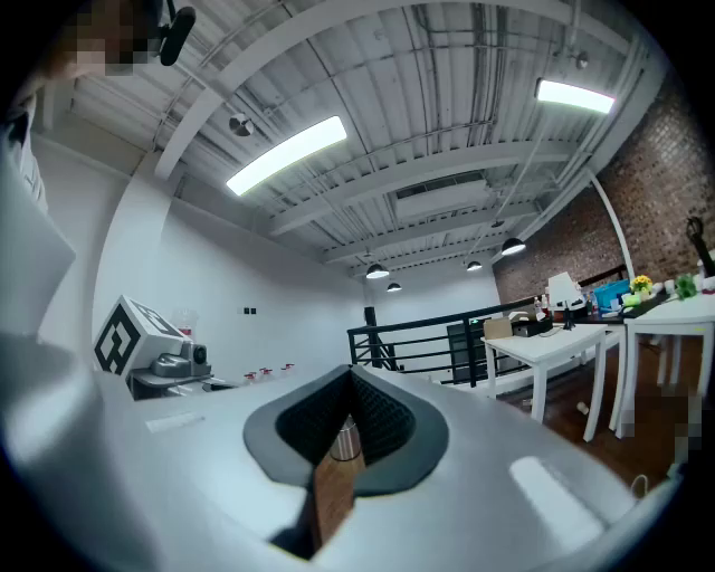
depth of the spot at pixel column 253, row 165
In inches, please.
44.2 inches
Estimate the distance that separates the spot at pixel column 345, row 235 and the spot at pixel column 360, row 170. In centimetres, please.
183.5 centimetres
